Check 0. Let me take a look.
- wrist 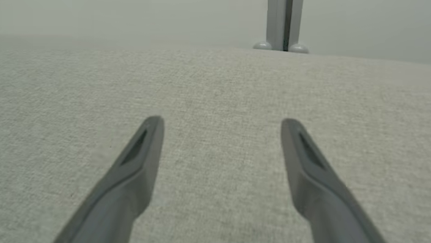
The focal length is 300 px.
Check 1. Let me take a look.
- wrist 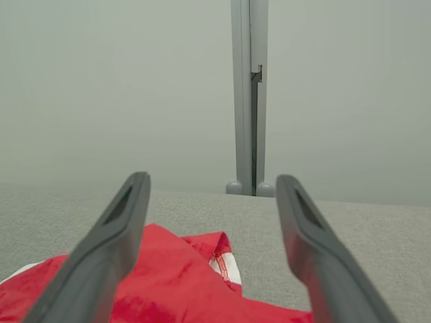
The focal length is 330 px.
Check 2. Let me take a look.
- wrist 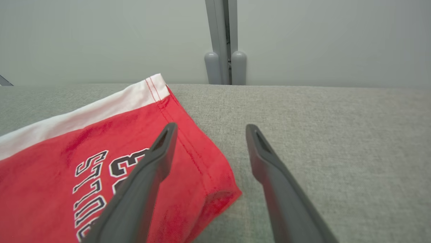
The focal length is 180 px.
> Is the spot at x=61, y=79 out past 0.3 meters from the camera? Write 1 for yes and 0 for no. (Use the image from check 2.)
1
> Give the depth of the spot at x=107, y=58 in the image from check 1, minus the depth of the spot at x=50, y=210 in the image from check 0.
0.539 meters
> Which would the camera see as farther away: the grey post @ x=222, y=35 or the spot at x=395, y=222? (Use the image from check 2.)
the grey post @ x=222, y=35
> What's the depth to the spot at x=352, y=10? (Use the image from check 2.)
0.314 meters
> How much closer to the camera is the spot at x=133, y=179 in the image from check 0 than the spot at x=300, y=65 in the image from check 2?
0.343 meters
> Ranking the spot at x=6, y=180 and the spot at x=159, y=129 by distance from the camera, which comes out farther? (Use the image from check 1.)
the spot at x=6, y=180
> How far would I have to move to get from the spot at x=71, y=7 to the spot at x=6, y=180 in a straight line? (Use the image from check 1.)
0.530 meters
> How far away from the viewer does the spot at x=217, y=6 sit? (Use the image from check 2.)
0.352 meters
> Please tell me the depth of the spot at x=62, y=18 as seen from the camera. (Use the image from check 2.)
0.408 meters
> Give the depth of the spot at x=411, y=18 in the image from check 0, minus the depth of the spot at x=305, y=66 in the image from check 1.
-0.129 meters
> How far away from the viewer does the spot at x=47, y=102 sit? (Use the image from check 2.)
0.233 meters
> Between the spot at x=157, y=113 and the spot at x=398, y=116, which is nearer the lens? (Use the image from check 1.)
the spot at x=398, y=116
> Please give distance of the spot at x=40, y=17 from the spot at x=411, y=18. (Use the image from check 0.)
0.809 meters
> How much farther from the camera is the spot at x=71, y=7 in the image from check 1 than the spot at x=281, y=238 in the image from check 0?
0.534 meters
